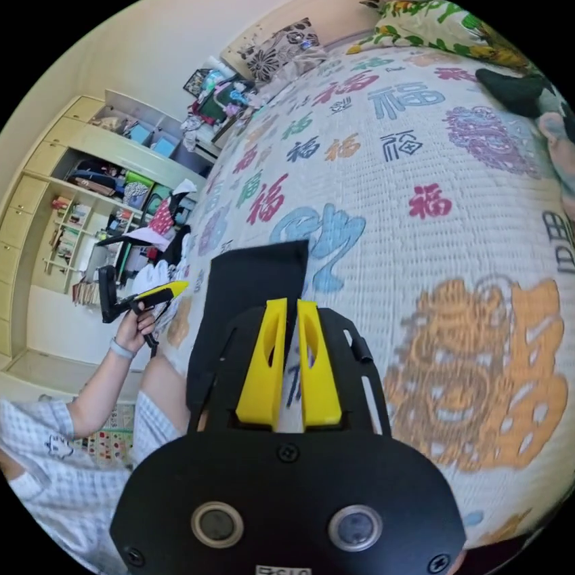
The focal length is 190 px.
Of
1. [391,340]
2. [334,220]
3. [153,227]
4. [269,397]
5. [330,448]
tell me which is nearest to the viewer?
[330,448]

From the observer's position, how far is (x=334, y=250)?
0.682 feet

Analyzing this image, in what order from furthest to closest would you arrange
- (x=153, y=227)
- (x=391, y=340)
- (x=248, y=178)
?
(x=153, y=227)
(x=248, y=178)
(x=391, y=340)

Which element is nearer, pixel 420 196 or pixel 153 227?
pixel 420 196

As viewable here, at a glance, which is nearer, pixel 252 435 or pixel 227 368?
pixel 252 435

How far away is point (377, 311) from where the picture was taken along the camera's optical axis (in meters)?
0.16

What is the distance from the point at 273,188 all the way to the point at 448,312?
0.34 metres

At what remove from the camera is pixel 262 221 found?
1.068 feet

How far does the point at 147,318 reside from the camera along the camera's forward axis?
0.34 m

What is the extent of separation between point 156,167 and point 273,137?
2209mm

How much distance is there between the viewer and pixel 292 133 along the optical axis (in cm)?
37.3

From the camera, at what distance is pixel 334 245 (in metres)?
0.21

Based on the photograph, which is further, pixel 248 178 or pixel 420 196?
pixel 248 178

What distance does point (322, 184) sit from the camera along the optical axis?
253 millimetres

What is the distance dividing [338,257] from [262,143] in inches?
20.84

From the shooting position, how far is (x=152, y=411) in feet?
1.10

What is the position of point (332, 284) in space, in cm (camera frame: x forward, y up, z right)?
(19.8, 0.3, 4.7)

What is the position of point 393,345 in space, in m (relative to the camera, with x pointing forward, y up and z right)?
(0.139, -0.046, 0.089)

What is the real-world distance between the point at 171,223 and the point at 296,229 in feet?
3.83

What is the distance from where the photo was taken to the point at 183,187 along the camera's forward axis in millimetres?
1086

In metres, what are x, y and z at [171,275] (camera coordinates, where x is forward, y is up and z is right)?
(0.597, 0.050, -0.408)

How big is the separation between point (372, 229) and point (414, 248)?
0.05 metres

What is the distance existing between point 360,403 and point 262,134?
2.486 ft
